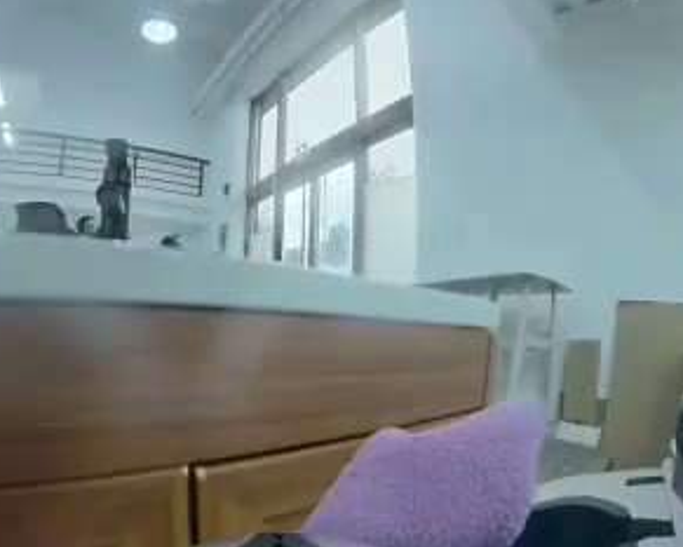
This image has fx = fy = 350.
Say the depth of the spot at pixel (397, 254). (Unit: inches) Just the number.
133.0
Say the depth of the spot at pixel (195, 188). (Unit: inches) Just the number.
225.2
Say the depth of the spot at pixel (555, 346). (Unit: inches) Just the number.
75.6
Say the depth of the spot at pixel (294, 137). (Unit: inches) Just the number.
190.0
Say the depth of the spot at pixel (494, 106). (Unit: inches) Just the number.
99.3
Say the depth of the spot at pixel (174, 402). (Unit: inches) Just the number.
5.0
